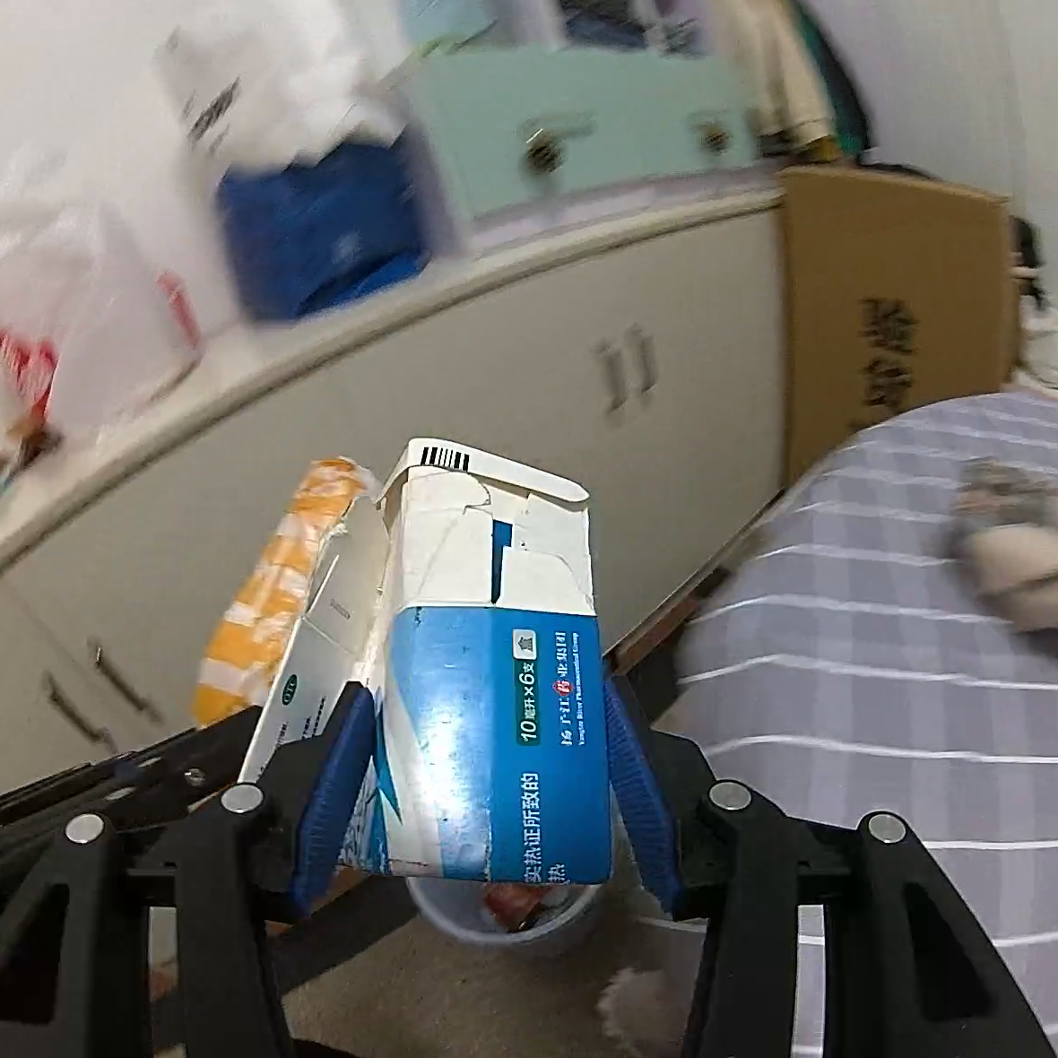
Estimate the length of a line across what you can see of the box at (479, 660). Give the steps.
Actual size ≈ 7.1 cm
Opposite edges: (289, 648), (603, 669)
Size in pixels = sqrt((603 - 289)^2 + (669 - 648)^2) = 315 px
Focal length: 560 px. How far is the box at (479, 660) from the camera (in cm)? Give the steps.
Depth = focal length * actual size / size in pixels = 560 * 7.1 / 315 = 12.6 cm
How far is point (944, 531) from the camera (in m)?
0.20
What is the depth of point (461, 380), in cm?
58.5
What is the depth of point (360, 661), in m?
0.13
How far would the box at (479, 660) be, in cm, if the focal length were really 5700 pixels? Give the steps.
Depth = focal length * actual size / size in pixels = 5700 * 7.1 / 315 = 128.5 cm
